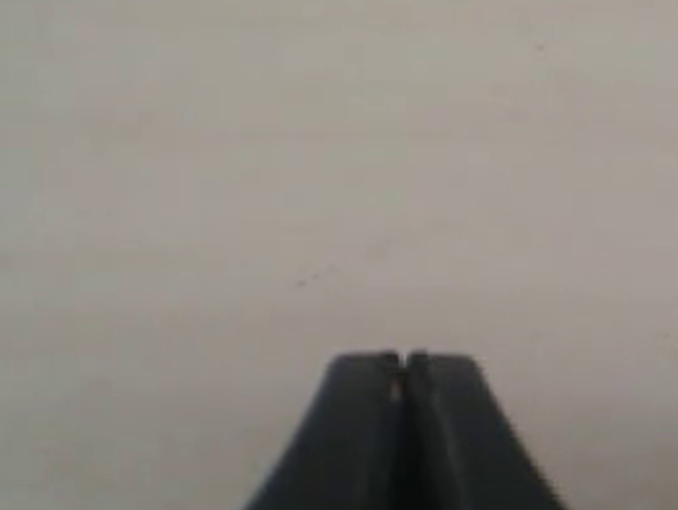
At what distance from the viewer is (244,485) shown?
0.340 metres

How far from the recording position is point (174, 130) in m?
0.452

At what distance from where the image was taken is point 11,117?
1.506 ft

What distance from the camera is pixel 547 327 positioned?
37.9cm

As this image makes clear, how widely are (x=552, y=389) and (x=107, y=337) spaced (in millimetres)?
129

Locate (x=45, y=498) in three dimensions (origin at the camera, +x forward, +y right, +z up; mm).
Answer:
(339, -74, -61)

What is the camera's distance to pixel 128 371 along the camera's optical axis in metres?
0.370

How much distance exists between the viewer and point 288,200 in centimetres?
42.3

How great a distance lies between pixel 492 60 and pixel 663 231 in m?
0.109

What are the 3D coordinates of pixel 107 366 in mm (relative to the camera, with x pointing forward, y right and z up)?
(372, -65, -31)

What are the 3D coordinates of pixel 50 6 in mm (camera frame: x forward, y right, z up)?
(514, -117, 100)

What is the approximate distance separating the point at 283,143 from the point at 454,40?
3.62 inches

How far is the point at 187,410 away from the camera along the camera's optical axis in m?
0.359

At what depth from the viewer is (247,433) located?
1.158 ft

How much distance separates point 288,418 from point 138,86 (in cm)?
16.9

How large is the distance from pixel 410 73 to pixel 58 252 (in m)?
0.150

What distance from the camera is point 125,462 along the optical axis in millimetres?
347

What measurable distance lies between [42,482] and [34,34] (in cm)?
21.6
